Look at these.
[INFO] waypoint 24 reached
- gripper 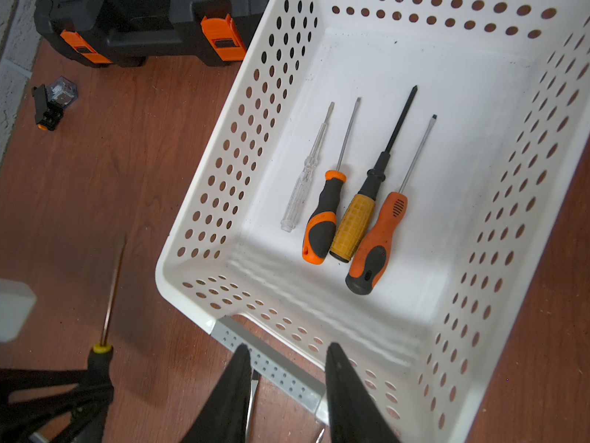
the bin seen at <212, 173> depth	7.8 inches
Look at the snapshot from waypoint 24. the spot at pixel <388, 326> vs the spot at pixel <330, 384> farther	The spot at pixel <388, 326>
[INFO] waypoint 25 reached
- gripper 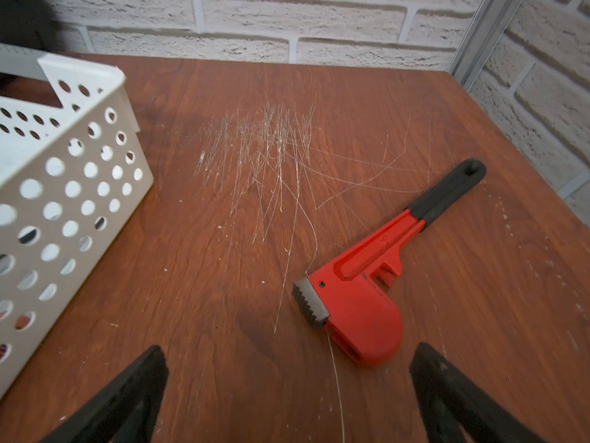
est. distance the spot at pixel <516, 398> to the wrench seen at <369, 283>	3.9 inches
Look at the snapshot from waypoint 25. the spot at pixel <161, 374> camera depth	3.5 inches
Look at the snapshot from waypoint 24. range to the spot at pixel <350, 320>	8.6 inches
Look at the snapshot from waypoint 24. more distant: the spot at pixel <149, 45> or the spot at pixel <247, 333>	The spot at pixel <149, 45>
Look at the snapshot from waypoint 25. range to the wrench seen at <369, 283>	6.0 inches
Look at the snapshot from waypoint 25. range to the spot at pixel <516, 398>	5.7 inches
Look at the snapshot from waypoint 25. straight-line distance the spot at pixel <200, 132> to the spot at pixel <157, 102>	3.2 inches
